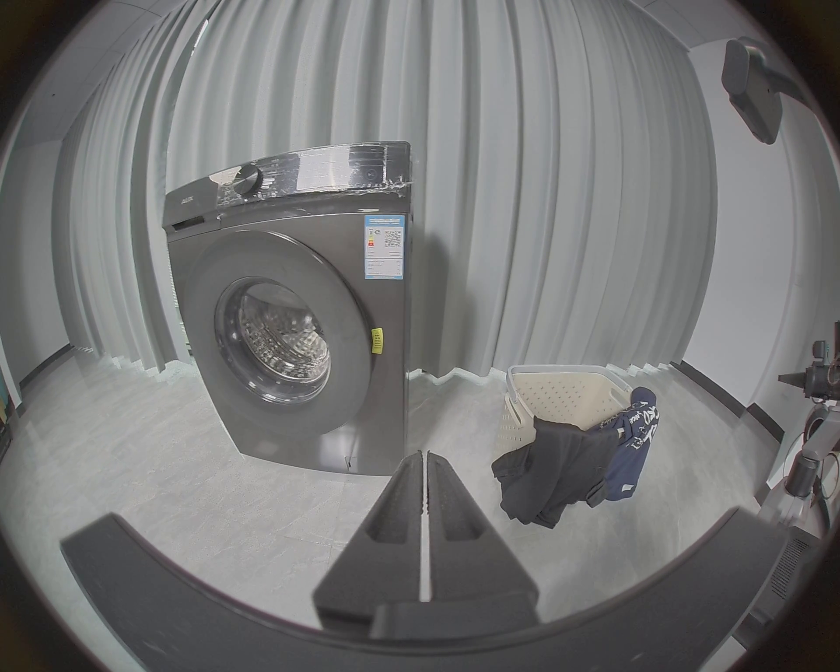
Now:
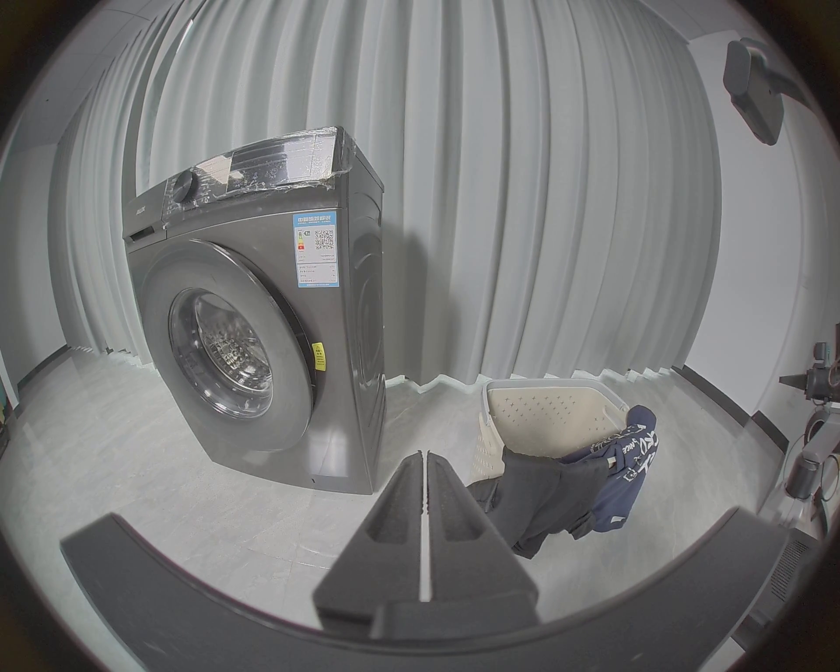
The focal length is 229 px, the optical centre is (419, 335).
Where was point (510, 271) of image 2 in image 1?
[522, 271]
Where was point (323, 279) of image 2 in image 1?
[388, 273]
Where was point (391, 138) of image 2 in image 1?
[416, 145]
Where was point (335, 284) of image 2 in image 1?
[399, 277]
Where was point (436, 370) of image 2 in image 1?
[452, 363]
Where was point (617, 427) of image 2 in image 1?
[623, 407]
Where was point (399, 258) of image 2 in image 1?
[421, 258]
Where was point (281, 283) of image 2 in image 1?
[348, 274]
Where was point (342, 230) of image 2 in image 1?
[407, 231]
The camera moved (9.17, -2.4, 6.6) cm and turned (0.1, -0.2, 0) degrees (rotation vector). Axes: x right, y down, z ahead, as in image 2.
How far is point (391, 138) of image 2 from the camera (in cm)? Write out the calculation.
Same point in image 1: (416, 145)
Lens distortion: too large to triangulate
Estimated depth: about 67.5 cm
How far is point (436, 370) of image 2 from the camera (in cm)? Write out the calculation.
Same point in image 1: (452, 363)
Lens distortion: small
With the camera's turn undone = (452, 363) rotated by (-0.1, 0.2, 0) degrees = (453, 363)
Disparity in x = 453 - 436 = 17 px
Pixels from centre = 453 - 419 = 34 px
Depth = (focal length * move right - pixels from centre * move ahead) / disparity = (229 * 9.17 - 34 * 6.6) / 17 = (2099.93 - 224.4) / 17 = 1875.53 / 17 = 110.3 cm
